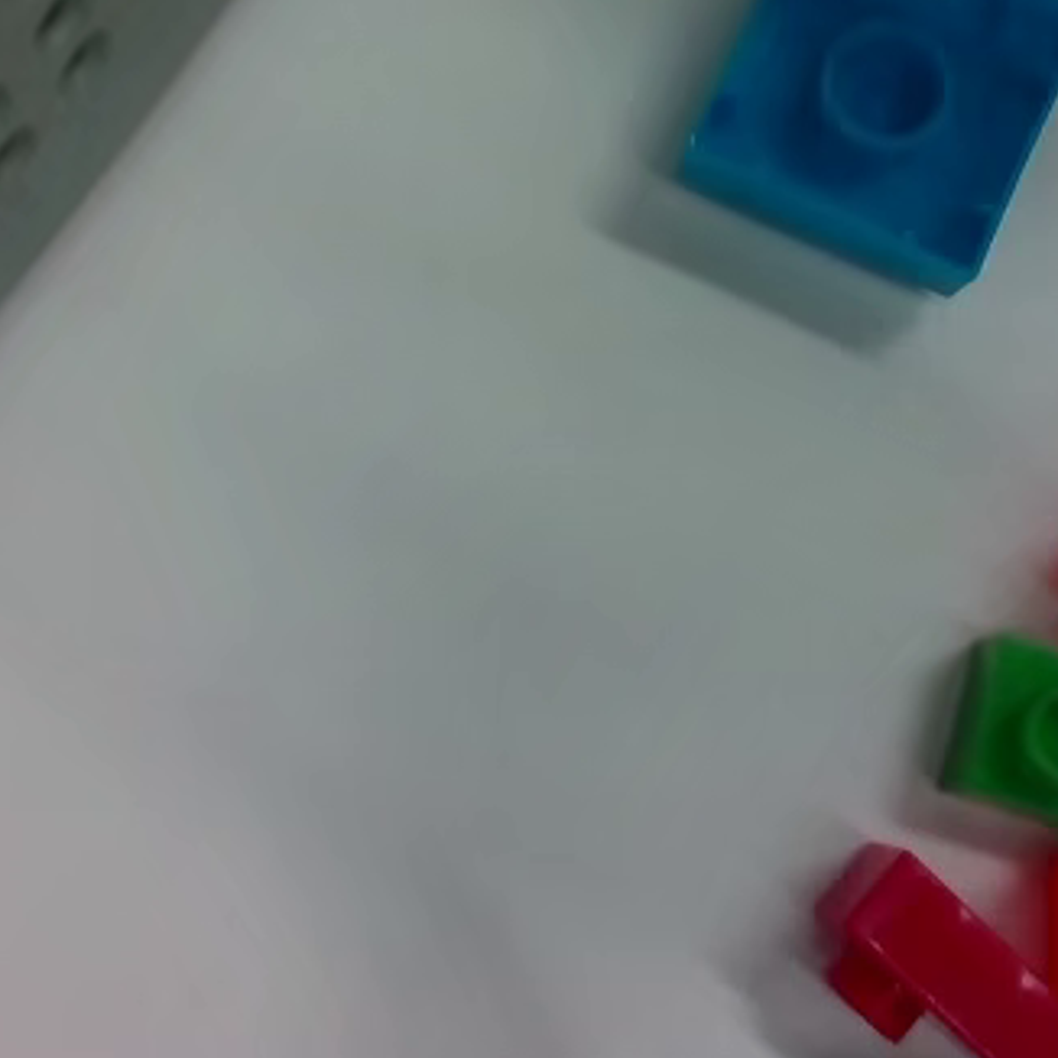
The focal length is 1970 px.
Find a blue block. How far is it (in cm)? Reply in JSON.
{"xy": [900, 66], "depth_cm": 20.0}
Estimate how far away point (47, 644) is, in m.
0.195
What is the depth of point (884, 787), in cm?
19.6
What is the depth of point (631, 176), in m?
0.206
